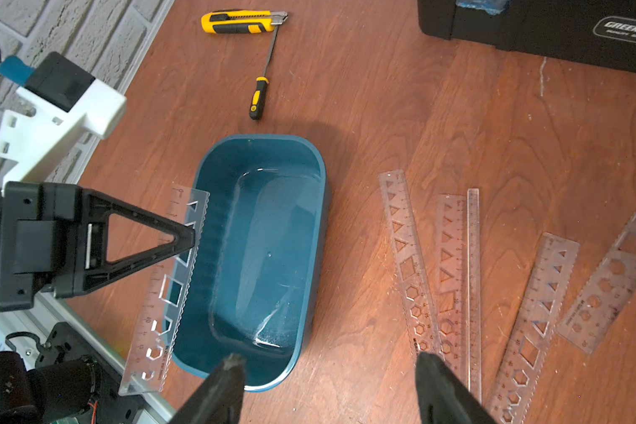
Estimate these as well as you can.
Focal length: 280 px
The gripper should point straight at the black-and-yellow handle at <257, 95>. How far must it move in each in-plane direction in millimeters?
left 114mm; up 50mm
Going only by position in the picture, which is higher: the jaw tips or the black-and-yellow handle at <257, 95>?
the black-and-yellow handle at <257, 95>
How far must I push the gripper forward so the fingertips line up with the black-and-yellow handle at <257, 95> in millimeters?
363mm
